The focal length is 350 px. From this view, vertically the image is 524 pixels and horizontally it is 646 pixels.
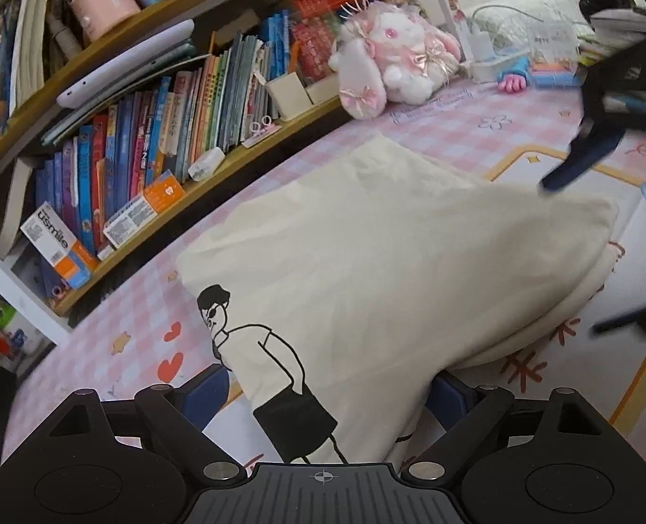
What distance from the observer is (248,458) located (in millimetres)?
194

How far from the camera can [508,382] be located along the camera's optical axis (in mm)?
161

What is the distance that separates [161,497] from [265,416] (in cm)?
15.9

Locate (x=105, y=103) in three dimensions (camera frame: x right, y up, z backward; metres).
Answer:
(-0.331, 0.247, -0.418)

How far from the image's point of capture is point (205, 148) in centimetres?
55.4

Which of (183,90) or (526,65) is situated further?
(183,90)

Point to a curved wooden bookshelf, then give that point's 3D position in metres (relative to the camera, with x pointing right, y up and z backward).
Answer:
(224,170), at (-0.153, 0.145, -0.520)

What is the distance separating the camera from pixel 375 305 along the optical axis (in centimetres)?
21.4

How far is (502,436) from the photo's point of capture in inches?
2.91

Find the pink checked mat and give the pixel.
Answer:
(536, 115)

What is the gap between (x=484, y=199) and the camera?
0.219 metres

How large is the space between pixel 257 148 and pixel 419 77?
10.78 inches

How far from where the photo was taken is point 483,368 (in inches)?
6.69

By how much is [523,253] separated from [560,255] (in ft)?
0.072

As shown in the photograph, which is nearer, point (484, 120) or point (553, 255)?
point (553, 255)

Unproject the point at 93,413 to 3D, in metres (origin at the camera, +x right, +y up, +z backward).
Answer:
(-0.058, -0.038, -0.069)

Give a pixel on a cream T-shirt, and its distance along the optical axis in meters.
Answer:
(395,261), 0.232 meters

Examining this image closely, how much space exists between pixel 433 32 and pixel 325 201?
0.409m

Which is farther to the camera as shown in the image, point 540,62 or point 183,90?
point 183,90

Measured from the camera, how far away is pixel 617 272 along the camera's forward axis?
0.554 ft
